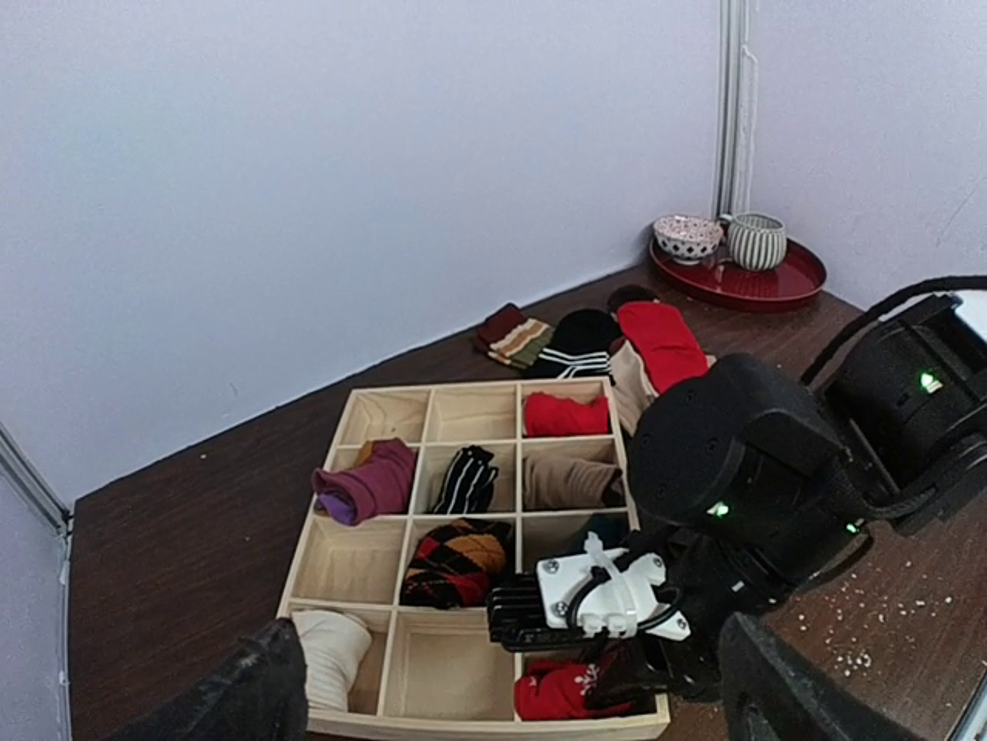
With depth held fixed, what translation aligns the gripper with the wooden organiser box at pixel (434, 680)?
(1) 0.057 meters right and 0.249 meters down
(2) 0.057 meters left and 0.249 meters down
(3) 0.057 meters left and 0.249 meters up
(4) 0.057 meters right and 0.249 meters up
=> (2) 0.057 meters left and 0.249 meters down
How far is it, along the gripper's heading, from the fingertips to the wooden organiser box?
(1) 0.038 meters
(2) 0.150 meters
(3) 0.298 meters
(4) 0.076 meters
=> (2) 0.150 meters
